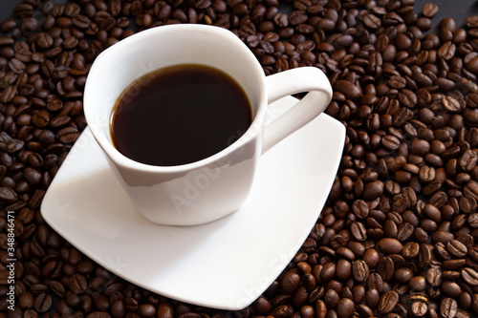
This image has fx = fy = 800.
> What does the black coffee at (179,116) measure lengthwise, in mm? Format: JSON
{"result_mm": 61}
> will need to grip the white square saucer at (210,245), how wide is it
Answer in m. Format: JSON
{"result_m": 0.121}
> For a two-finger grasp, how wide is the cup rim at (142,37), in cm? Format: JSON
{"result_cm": 7.4}
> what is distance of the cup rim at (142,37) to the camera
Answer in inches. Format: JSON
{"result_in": 13.6}
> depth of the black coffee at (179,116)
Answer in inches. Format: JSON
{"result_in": 13.9}
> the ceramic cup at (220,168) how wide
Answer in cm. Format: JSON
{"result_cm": 8.3}
